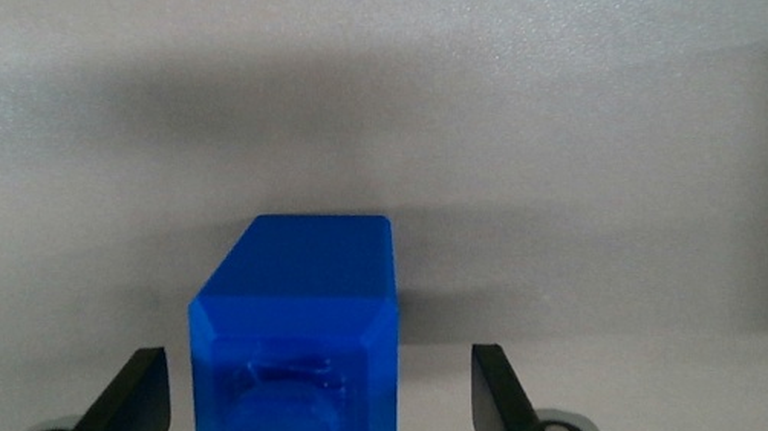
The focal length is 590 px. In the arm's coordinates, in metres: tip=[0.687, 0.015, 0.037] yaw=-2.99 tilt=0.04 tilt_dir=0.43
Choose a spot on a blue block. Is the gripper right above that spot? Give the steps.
Blue block: pixel (296, 317)
Going straight down, the gripper lands at: (324, 348)
Error right in the picture ~ -0.003 m
Error up in the picture ~ 0.020 m
Picture right, in the arm's axes = (cos(yaw), sin(yaw)) = (cos(-2.99), sin(-2.99)) = (-0.989, -0.151)
Picture up, in the arm's axes = (-sin(yaw), cos(yaw)) = (0.151, -0.989)
Move = error right * picture right + error up * picture up = -0.003 * (-0.989, -0.151) + 0.020 * (0.151, -0.989) = (0.006, -0.019) m
Target = tip + move = (0.687, 0.015) + (0.006, -0.019) = (0.693, -0.004) m
Length of the move = sqrt(0.006**2 + (-0.019)**2) = 0.01992 m
Lined up (within 0.02 m)? 0.01992 < 0.02, so yes
